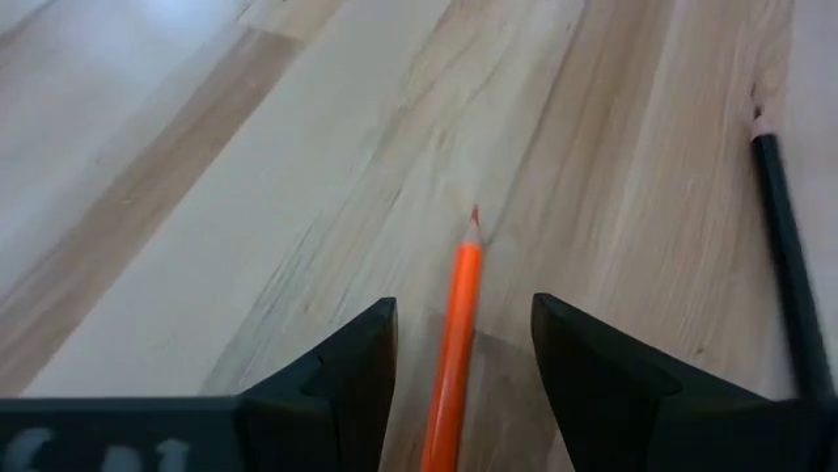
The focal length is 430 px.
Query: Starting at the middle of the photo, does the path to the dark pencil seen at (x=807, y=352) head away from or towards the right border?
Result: Towards.
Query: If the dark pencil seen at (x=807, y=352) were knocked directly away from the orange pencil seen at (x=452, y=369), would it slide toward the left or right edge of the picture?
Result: Right.
